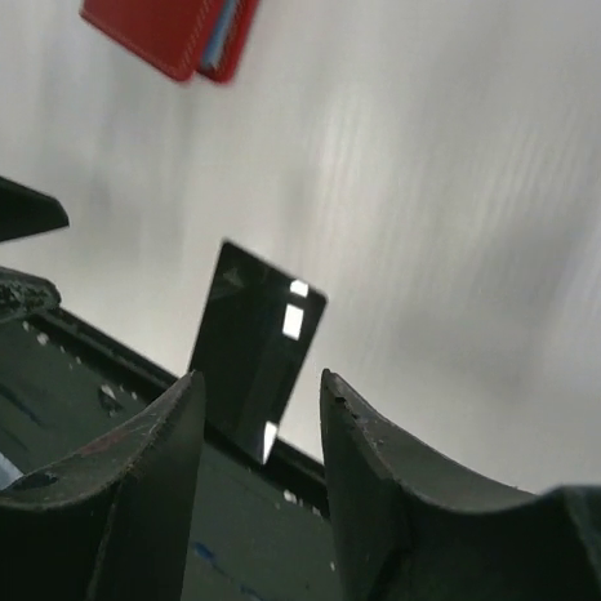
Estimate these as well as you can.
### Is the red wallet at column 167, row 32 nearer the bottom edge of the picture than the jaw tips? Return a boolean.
false

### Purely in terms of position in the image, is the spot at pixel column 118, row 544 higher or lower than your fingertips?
lower

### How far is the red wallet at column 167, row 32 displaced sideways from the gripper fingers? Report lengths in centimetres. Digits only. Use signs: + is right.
-3.5

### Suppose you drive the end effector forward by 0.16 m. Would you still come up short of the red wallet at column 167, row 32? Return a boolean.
false

